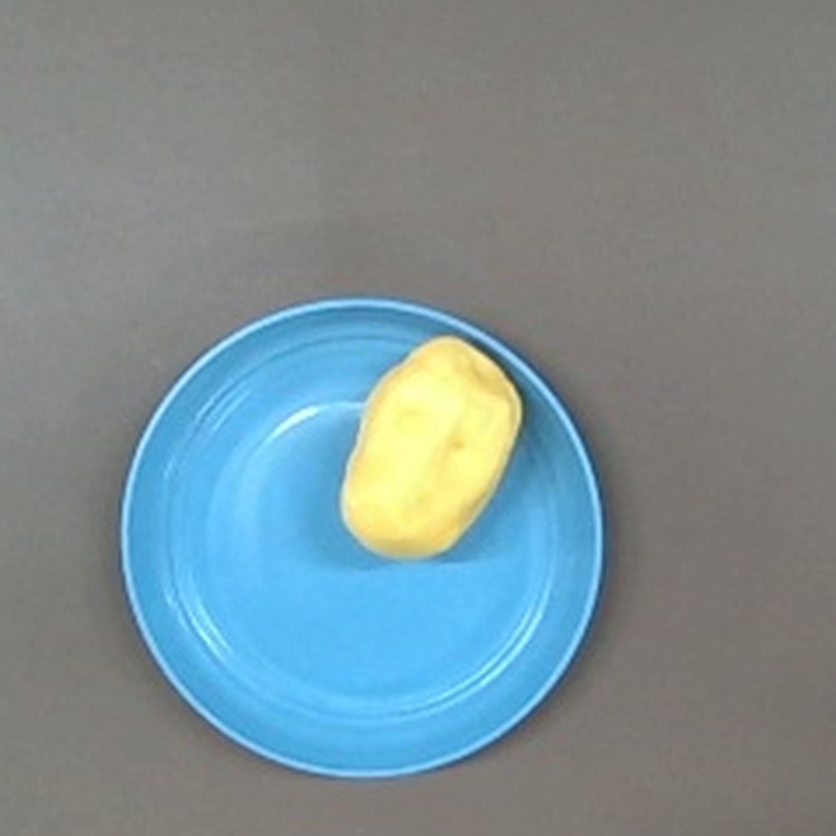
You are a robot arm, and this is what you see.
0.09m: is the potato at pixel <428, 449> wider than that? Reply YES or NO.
NO
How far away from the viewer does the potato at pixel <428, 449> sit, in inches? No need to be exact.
Approximately 21in.
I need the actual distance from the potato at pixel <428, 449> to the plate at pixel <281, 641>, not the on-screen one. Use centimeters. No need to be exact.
Straight line: 12cm.
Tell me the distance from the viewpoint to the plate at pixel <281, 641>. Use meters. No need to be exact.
About 0.58m.
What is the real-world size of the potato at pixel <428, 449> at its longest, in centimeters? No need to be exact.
That's around 9cm.
